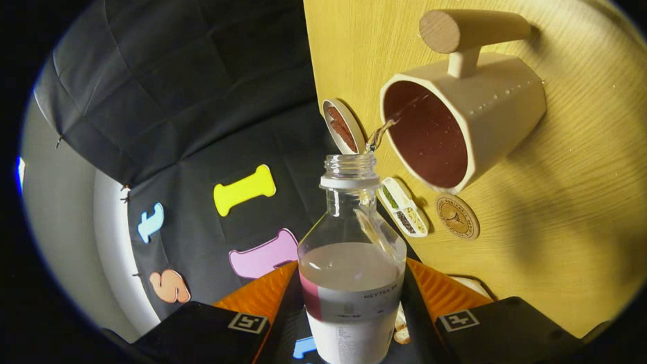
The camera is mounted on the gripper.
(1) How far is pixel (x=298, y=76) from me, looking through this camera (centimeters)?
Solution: 97
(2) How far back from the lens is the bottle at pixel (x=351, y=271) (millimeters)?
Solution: 98
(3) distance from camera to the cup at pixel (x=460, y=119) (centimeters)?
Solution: 8
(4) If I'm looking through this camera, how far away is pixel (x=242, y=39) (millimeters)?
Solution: 713
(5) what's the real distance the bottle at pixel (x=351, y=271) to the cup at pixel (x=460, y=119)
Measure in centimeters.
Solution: 9
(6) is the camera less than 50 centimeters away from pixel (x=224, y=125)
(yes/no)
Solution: No
